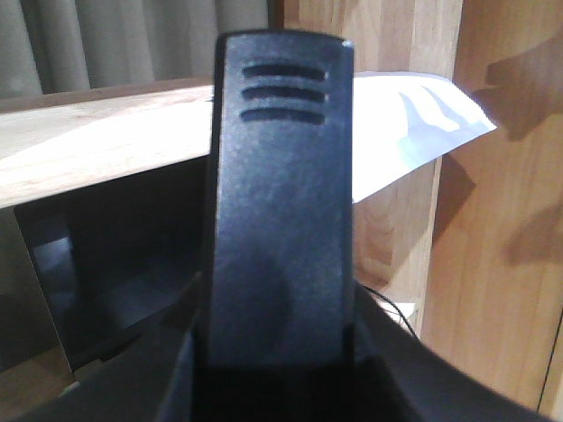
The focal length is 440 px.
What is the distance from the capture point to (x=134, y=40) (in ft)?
2.209

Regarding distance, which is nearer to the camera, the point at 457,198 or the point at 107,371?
the point at 107,371

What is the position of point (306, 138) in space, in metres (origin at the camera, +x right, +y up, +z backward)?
(0.005, 0.015, -0.091)

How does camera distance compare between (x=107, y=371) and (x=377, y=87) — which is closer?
(x=107, y=371)

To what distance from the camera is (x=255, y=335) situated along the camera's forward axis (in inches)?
3.53

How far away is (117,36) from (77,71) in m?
0.086

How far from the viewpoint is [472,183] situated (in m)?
0.689

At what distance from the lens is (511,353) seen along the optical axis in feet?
2.373

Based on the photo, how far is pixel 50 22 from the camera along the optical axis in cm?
59.0

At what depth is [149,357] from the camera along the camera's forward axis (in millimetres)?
81

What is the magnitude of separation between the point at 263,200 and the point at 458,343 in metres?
0.793

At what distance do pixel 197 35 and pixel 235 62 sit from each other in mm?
712

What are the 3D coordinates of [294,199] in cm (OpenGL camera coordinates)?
(0.3, 0.2, -9.1)

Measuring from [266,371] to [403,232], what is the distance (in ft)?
2.216

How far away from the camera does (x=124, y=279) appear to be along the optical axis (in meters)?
0.585

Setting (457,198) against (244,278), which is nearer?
(244,278)

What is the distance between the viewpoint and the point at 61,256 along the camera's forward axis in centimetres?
53.4

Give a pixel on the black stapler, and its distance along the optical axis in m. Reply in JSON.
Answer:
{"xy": [279, 200], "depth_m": 0.091}
